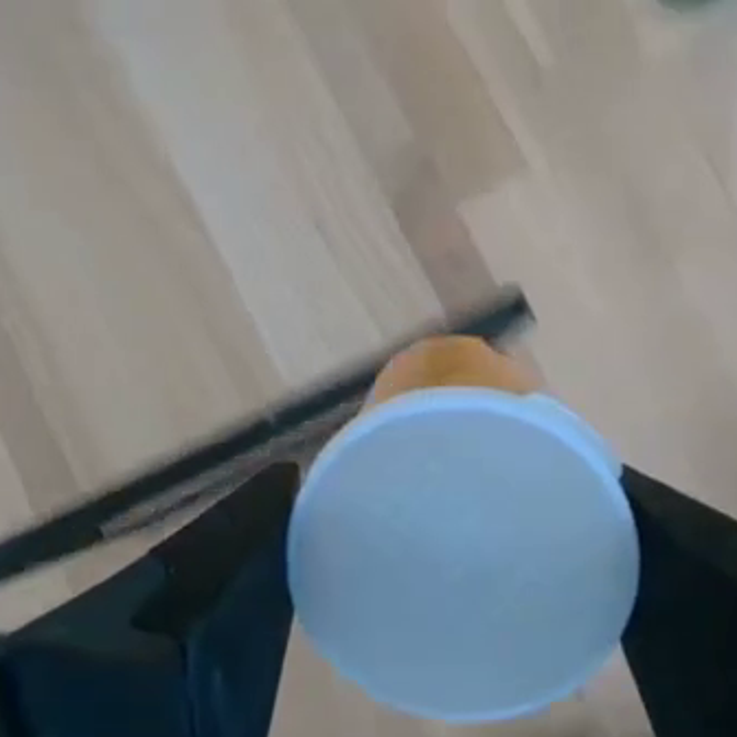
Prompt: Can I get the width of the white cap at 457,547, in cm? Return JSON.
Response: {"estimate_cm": 4.4}

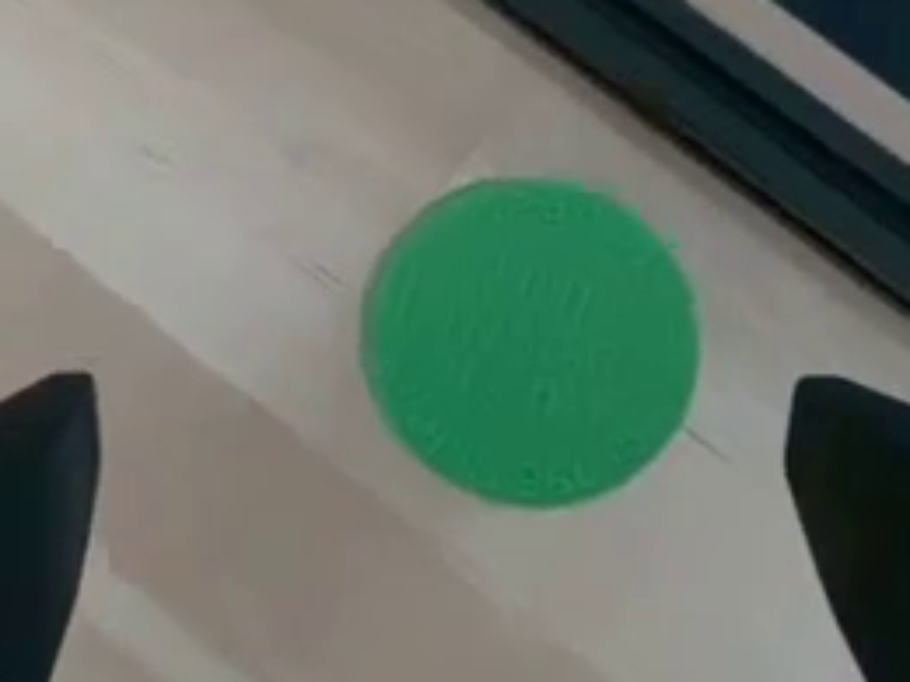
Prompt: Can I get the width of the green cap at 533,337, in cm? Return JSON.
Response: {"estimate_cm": 4.5}

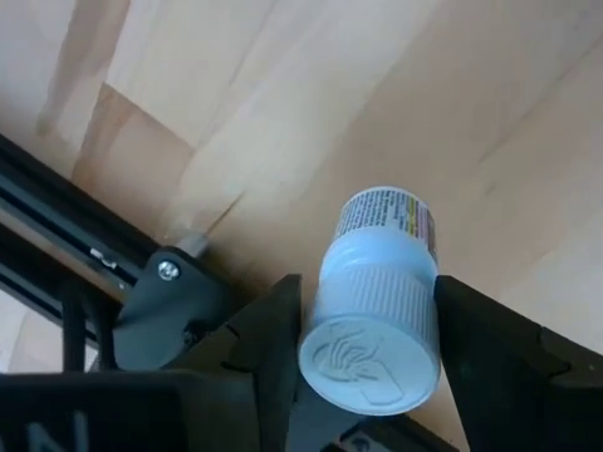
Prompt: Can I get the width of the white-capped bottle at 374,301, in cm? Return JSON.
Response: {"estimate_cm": 2.9}

